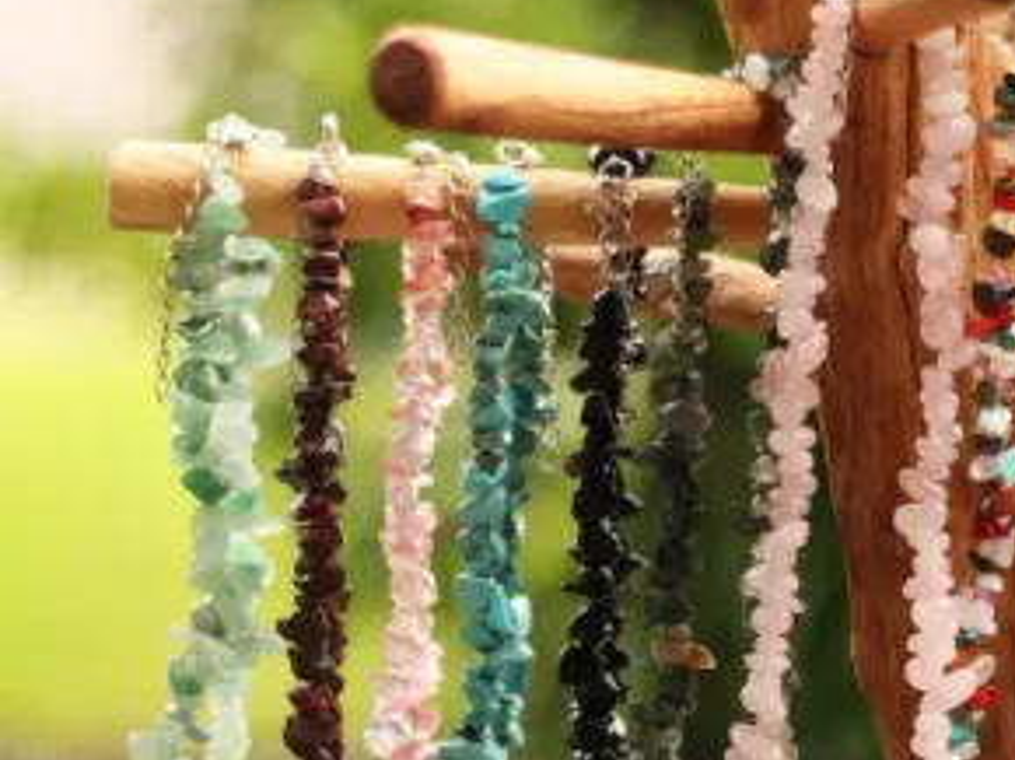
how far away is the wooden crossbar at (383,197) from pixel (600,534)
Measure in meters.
0.07
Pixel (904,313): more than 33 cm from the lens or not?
yep
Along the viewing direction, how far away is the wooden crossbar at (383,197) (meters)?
0.74
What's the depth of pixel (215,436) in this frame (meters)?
0.74
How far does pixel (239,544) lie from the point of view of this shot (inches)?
29
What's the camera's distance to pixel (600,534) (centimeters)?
75
